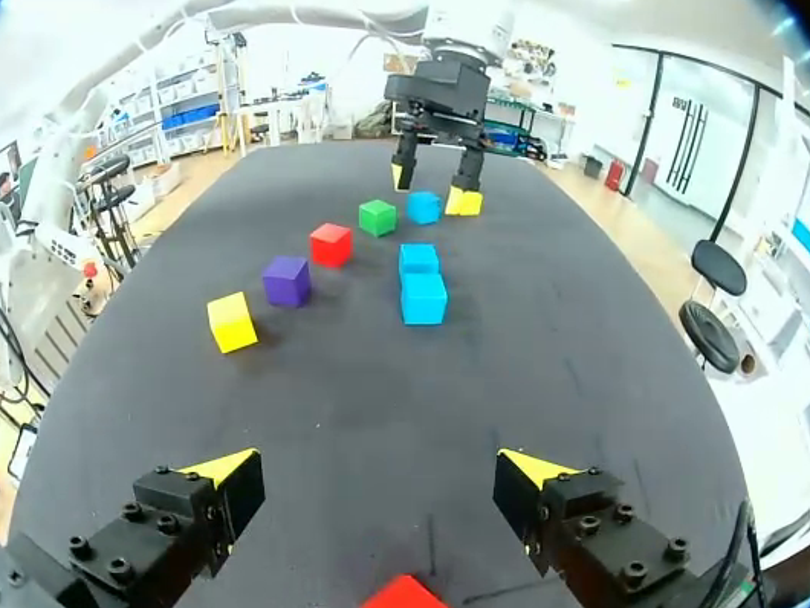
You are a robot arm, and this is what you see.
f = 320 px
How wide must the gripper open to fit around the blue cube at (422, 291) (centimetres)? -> approx. 3.5 centimetres
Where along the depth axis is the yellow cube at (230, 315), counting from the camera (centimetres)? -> approx. 21.1 centimetres
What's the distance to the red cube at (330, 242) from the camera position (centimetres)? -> approx. 28.1 centimetres
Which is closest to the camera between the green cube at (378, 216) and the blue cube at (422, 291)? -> the blue cube
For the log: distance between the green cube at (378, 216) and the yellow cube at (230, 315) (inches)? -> approx. 7.6 inches
